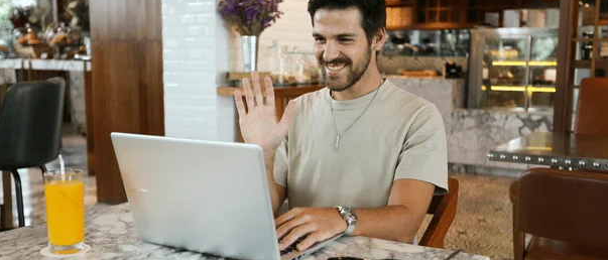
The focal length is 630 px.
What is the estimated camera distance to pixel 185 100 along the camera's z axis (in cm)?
398

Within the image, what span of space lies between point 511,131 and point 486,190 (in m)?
0.91

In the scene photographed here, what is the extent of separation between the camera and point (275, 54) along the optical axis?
151 inches

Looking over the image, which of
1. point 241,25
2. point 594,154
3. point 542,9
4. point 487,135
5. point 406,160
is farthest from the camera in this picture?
point 542,9

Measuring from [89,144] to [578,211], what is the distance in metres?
4.55

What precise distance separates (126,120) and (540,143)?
2.76m

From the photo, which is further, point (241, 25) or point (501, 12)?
point (501, 12)

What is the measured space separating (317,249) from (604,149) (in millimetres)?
2295

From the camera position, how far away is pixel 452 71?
733 cm

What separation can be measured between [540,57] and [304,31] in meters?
3.35

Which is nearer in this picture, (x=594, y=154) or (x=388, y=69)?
(x=594, y=154)

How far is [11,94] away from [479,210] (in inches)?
128

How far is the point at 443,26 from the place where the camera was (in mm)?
9192

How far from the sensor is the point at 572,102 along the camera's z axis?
443cm

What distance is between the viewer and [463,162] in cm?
622

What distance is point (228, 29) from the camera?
3.89 meters

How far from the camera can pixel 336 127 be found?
5.84 ft

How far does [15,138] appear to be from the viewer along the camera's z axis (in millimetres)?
2878

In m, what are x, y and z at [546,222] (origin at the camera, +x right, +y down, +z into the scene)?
(0.81, 0.31, 2.11)

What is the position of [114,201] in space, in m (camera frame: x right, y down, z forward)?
(-1.37, 0.52, 4.57)

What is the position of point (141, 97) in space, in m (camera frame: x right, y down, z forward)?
(-1.13, -0.23, 4.38)

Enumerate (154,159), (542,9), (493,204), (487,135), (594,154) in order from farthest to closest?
1. (542,9)
2. (487,135)
3. (493,204)
4. (594,154)
5. (154,159)

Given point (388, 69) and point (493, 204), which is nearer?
point (493, 204)
